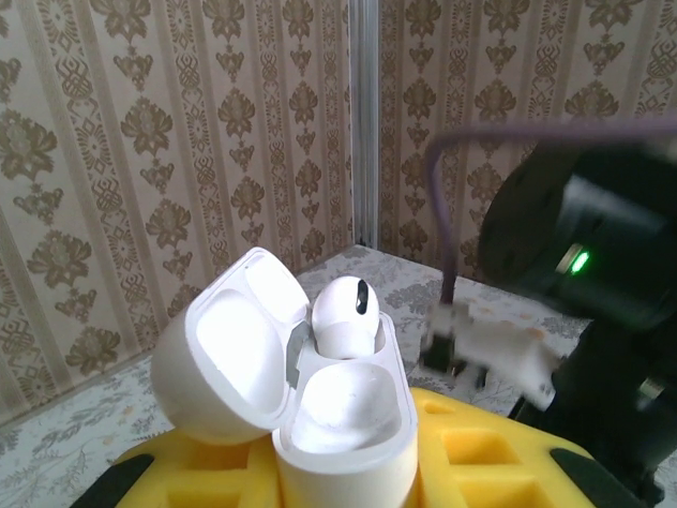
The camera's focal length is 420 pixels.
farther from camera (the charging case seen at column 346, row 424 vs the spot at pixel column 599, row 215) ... the spot at pixel column 599, row 215
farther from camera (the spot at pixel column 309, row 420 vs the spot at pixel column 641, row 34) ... the spot at pixel column 641, row 34
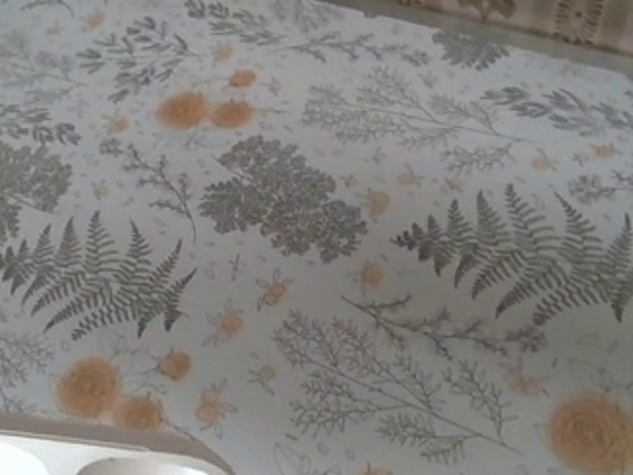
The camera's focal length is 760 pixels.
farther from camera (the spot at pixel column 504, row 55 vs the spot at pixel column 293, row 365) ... the spot at pixel column 504, row 55
